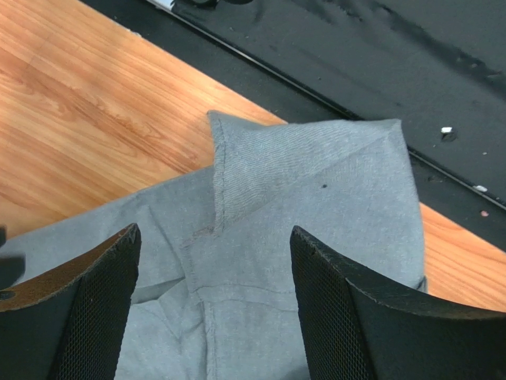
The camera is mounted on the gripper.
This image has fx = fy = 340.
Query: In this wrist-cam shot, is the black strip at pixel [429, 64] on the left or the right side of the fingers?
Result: right
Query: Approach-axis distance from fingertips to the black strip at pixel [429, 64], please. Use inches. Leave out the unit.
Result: 4.4
